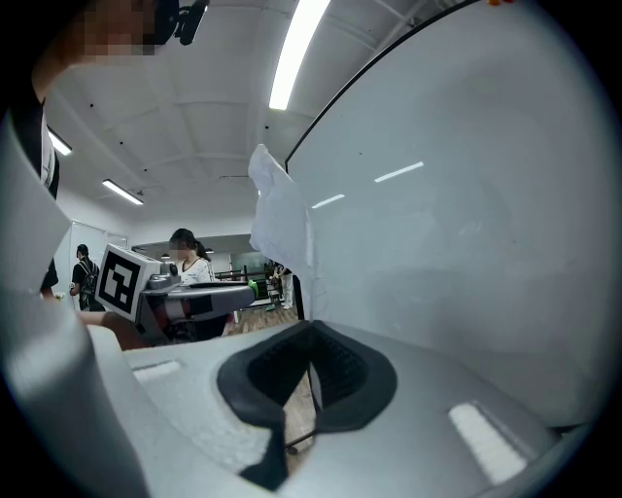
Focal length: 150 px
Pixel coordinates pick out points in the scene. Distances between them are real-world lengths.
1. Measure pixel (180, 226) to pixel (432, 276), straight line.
212.1 inches.
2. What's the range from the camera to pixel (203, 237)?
155.6 inches.
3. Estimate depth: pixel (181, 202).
134.6 inches.
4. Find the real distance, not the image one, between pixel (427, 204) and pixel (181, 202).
210.6 inches.
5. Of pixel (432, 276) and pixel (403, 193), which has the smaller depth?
Pixel (432, 276).
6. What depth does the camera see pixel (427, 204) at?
8.5 inches.
